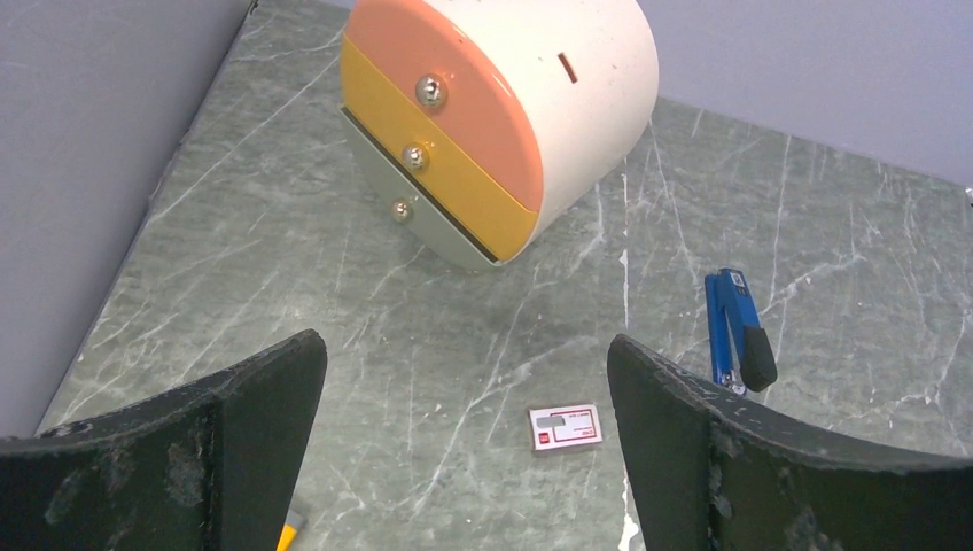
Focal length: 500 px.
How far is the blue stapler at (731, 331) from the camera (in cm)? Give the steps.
Actual span: about 5.6 cm
Edge pixels: (710, 336), (759, 326)
Span in pixels = sqrt((759 - 710)^2 + (336 - 326)^2) = 50 px
Depth = focal length * actual span / span in pixels = 500 * 5.6 / 50 = 56.0 cm
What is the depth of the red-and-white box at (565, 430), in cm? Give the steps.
Actual span: about 3.7 cm
Edge pixels: (562, 407), (568, 446)
Span in pixels = sqrt((568 - 562)^2 + (446 - 407)^2) = 39 px
Depth = focal length * actual span / span in pixels = 500 * 3.7 / 39 = 47.4 cm
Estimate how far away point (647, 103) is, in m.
0.42
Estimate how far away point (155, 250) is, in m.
0.47
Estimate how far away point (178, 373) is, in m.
0.43
